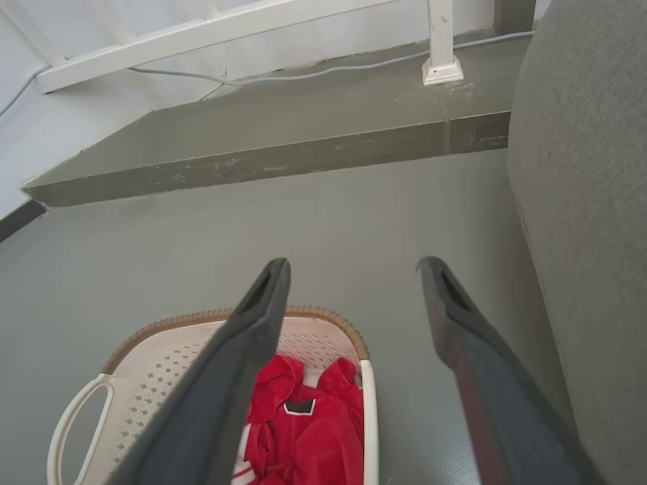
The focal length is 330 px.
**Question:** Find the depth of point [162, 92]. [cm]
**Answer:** 87.6 centimetres

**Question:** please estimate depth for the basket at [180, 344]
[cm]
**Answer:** 38.1 centimetres

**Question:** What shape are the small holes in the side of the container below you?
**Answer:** Small diamonds or rounded squares

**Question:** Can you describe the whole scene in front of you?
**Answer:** My two dark gripper fingers reach over a grey floor, with a pale basket holding red fabric below them. A grey raised ledge runs along the back beneath a white railing, with a thin cable lying along it. A large grey textured object stands on the right.

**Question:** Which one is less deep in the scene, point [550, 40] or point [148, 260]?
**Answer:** point [550, 40]

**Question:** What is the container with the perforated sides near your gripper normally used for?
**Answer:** Holding laundry

